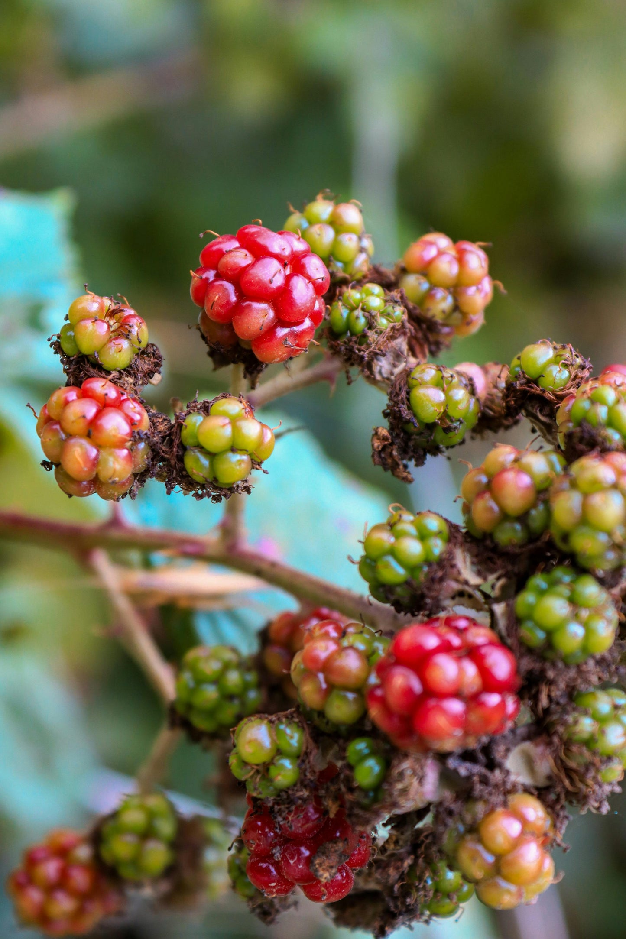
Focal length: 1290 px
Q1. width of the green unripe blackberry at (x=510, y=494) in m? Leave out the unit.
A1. 0.010

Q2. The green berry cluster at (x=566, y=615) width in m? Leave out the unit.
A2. 0.010

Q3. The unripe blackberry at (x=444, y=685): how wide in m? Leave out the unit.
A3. 0.015

